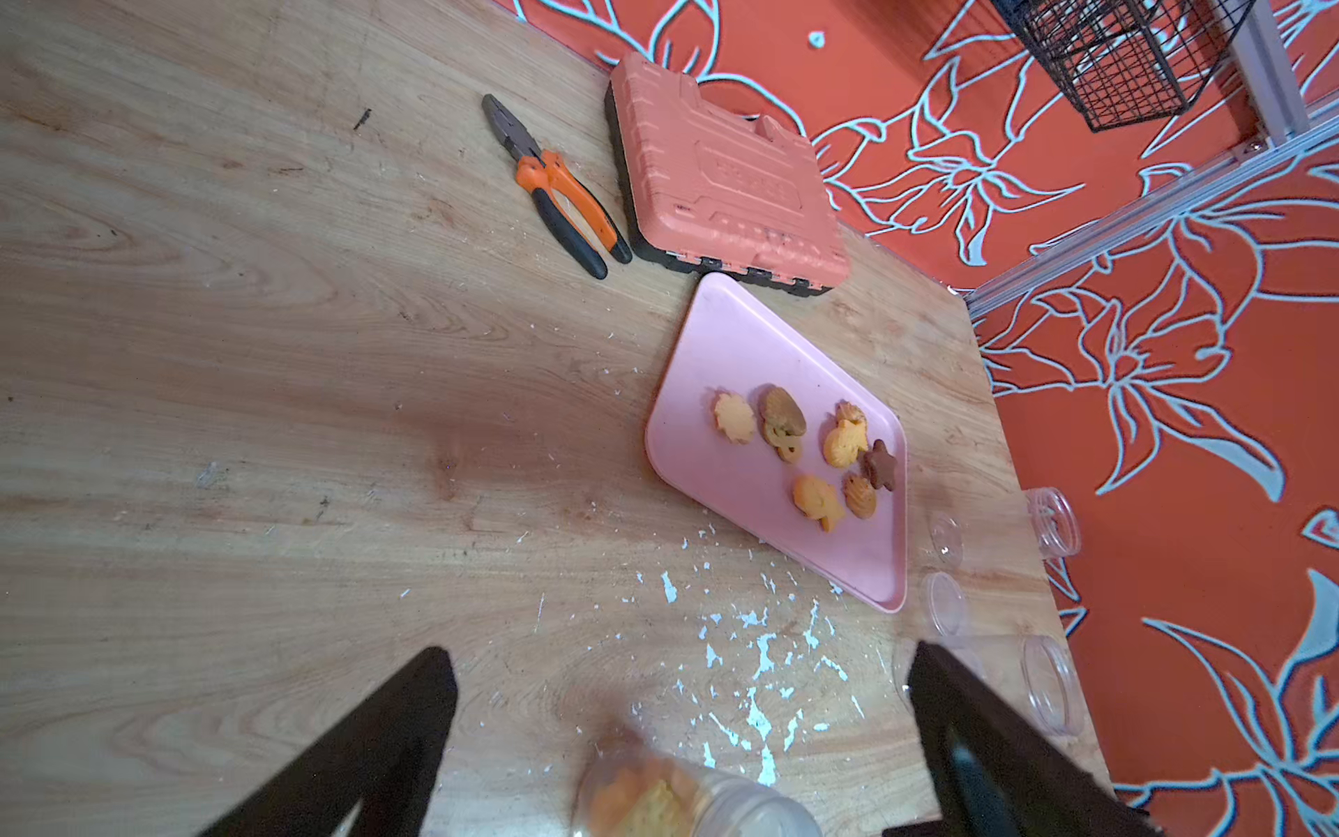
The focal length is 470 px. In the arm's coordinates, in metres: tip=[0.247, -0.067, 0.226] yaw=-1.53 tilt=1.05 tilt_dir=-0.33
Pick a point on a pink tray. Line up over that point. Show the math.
Pink tray: at (725, 340)
Going straight down, the gripper lands at: (467, 666)
Gap right in the picture: about 0.186 m
Gap up in the picture: about 0.263 m
Picture right, in the arm's axes = (cos(yaw), sin(yaw)) = (cos(-1.53), sin(-1.53)) = (0.041, -0.999)
Picture up, in the arm's axes = (-sin(yaw), cos(yaw)) = (0.999, 0.041)
Move = gap right * picture right + gap up * picture up = 0.186 * (0.041, -0.999) + 0.263 * (0.999, 0.041) = (0.270, -0.175) m
New position = tip + move = (0.247, -0.067) + (0.270, -0.175) = (0.517, -0.242) m
Distance to move = sqrt(0.270^2 + (-0.175)^2) = 0.322 m
Already lined up (within 0.02 m)? 0.322 >= 0.02, so no
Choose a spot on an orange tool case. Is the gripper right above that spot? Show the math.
Orange tool case: at (725, 173)
Going straight down, the gripper lands at: (467, 666)
Gap right in the picture: about 0.149 m
Gap up in the picture: about 0.396 m
Picture right, in the arm's axes = (cos(yaw), sin(yaw)) = (cos(-1.53), sin(-1.53)) = (0.041, -0.999)
Picture up, in the arm's axes = (-sin(yaw), cos(yaw)) = (0.999, 0.041)
Move = gap right * picture right + gap up * picture up = 0.149 * (0.041, -0.999) + 0.396 * (0.999, 0.041) = (0.402, -0.133) m
New position = tip + move = (0.247, -0.067) + (0.402, -0.133) = (0.649, -0.200) m
Distance to move = sqrt(0.402^2 + (-0.133)^2) = 0.423 m
Lined up (within 0.02 m)? 0.423 >= 0.02, so no
